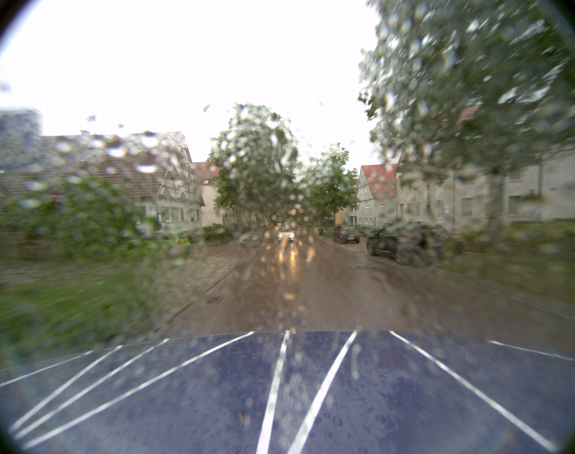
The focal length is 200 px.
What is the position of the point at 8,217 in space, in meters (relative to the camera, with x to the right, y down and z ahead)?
(-12.58, -0.54, 9.07)

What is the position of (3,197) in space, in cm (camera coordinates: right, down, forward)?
(-1435, -158, 1017)

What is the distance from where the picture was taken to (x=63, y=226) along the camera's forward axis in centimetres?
867

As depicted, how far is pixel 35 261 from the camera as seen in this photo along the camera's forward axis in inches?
355

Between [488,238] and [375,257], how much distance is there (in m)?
4.54

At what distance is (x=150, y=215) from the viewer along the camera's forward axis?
15.1 meters

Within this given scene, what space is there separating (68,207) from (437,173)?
14.2 m

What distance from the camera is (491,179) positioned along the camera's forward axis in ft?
16.6

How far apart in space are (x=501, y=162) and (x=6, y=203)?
63.0 feet

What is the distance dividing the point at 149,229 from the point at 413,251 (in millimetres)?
16730

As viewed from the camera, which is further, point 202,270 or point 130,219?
point 130,219

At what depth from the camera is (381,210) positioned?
1157 inches

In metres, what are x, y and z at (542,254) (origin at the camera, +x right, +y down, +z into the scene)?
(8.56, 0.84, 6.82)

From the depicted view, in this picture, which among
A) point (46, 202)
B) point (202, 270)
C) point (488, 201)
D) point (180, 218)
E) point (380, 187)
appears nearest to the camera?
point (488, 201)

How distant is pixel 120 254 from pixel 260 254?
6.92 meters

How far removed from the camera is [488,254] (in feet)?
18.3

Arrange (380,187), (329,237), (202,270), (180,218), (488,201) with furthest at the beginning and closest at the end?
(380,187)
(329,237)
(180,218)
(202,270)
(488,201)

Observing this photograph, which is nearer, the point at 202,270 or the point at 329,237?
the point at 202,270

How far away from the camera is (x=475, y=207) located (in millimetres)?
15870

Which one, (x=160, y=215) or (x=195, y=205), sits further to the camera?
(x=195, y=205)

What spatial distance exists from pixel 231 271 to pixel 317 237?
19.2 meters

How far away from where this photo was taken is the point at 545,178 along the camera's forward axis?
9907 millimetres

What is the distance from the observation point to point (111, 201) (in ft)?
31.3
